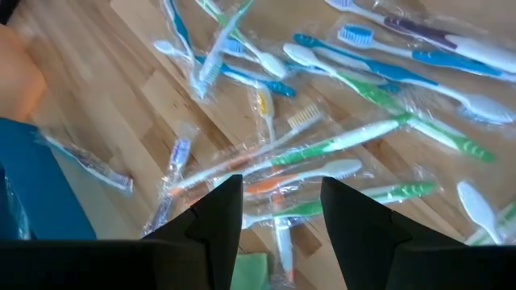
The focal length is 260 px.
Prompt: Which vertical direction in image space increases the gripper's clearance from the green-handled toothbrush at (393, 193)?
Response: up

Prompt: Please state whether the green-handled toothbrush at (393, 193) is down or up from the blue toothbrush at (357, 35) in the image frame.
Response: down

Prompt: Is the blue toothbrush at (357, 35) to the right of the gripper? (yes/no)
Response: yes

